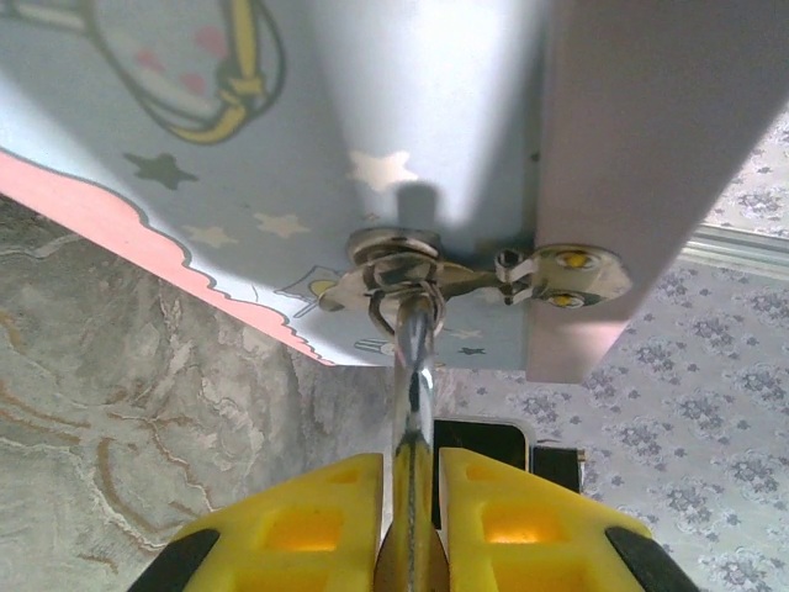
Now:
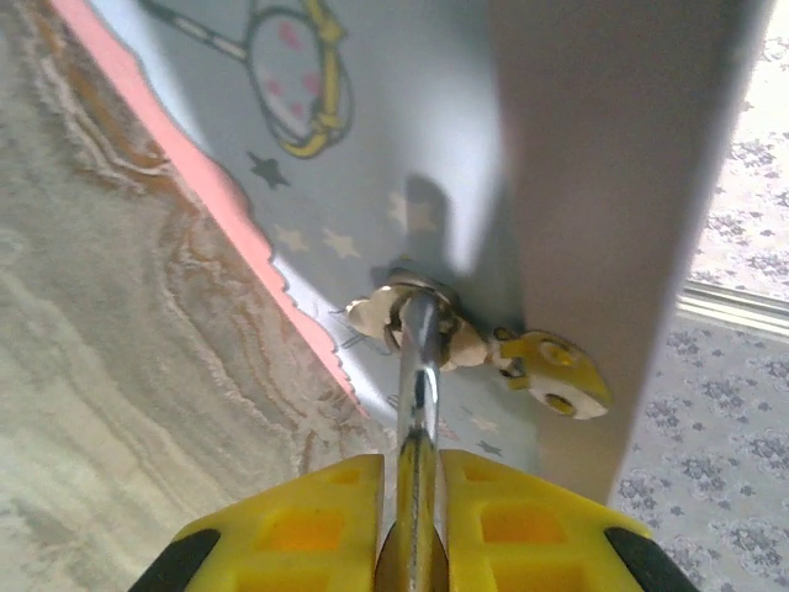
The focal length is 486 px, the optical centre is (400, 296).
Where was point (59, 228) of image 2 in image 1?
out of view
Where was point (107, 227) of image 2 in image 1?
out of view
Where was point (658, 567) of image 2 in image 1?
on the gripper
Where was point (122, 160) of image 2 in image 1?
out of view
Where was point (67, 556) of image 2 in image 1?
out of view
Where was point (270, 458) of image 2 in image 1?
[41, 482]
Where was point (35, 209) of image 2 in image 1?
out of view
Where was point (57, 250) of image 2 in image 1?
out of view
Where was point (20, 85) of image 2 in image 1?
out of view
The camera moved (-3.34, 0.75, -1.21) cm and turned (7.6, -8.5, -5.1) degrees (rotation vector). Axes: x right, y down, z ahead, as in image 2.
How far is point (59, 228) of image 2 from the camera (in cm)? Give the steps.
Same point in image 1: out of view, so can't triangulate
Depth by eye ≈ 6.7 cm
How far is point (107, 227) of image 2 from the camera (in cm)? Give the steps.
Same point in image 1: out of view, so can't triangulate
Depth by eye ≈ 7.2 cm
